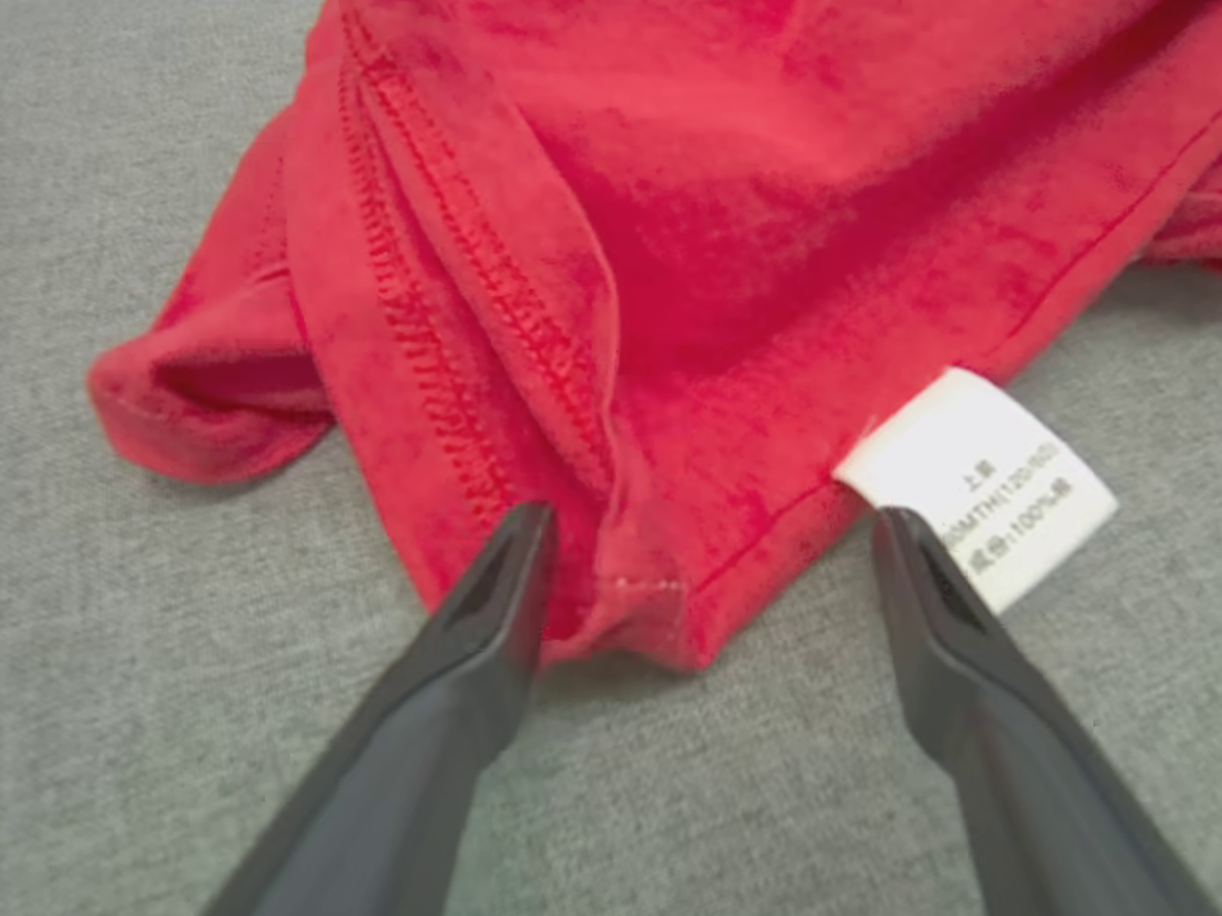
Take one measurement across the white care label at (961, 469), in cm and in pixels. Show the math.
Actual size: about 3.0 cm
Edges: (896, 413), (1066, 559)
Size in pixels = sqrt((1066 - 896)^2 + (559 - 413)^2) = 224 px
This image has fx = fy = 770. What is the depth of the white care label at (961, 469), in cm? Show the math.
Depth = focal length * actual size / size in pixels = 770 * 3.0 / 224 = 10.3 cm
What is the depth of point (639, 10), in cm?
12.9
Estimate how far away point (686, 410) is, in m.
0.121
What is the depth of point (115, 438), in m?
0.107
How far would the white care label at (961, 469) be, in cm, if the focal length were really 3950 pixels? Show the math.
Depth = focal length * actual size / size in pixels = 3950 * 3.0 / 224 = 52.9 cm
